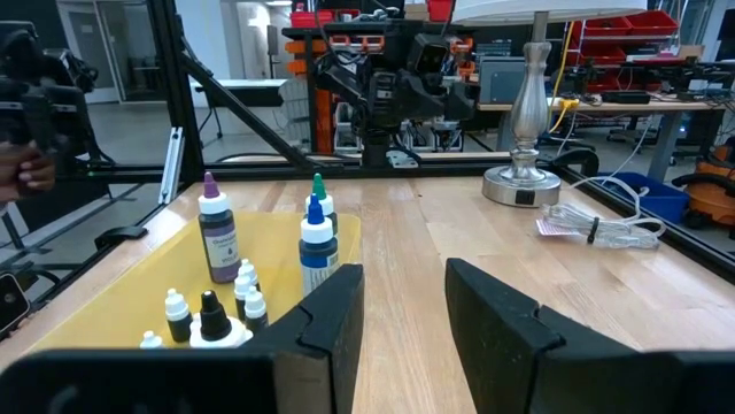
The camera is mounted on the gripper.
A string stretched from the spot at pixel (598, 110) to the spot at pixel (113, 17) would measure 5.42 metres.
In the comparison between the spot at pixel (598, 110) and the spot at pixel (595, 255), the closer to the camera is the spot at pixel (595, 255).
The spot at pixel (500, 55) is at a depth of 2.28 metres.
Measured from the camera, the spot at pixel (113, 17) is 4.54 metres away.
